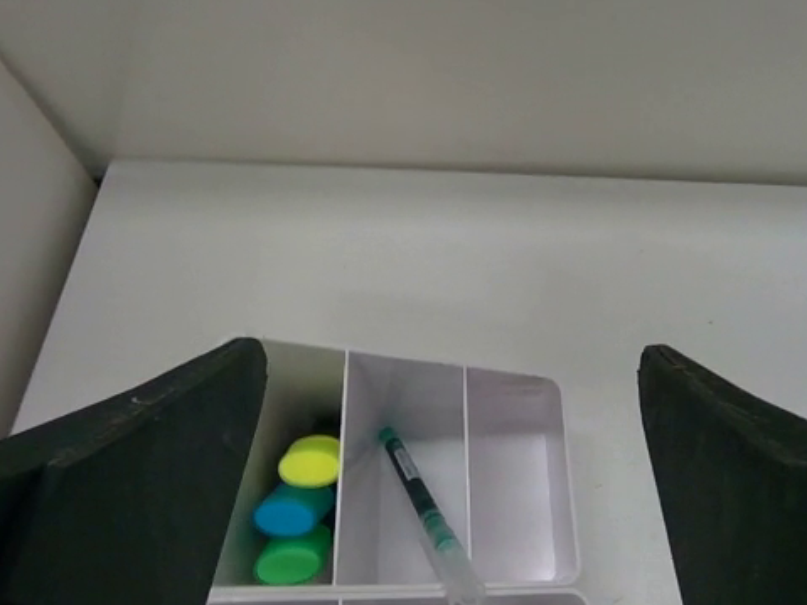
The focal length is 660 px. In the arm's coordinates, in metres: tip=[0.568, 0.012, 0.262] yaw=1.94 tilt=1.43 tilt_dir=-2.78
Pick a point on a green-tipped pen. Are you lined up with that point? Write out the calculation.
Green-tipped pen: pixel (427, 513)
Spot straight below the gripper: (452, 540)
Offset right in the image ≈ -0.011 m
Offset up in the image ≈ 0.000 m
Image right, in the arm's axes = (cos(yaw), sin(yaw)) = (cos(1.94), sin(1.94)) = (-0.361, 0.933)
Image up, in the arm's axes = (-sin(yaw), cos(yaw)) = (-0.933, -0.361)
Move = offset right * image right + offset up * image up = -0.011 * (-0.361, 0.933) + 0.000 * (-0.933, -0.361) = (0.004, -0.010) m
Goal = tip + move = (0.568, 0.012) + (0.004, -0.010) = (0.572, 0.002) m
Length of the move = sqrt(0.004^2 + (-0.010)^2) = 0.011 m
Lined up (within 0.02 m)? 0.011 < 0.02, so yes
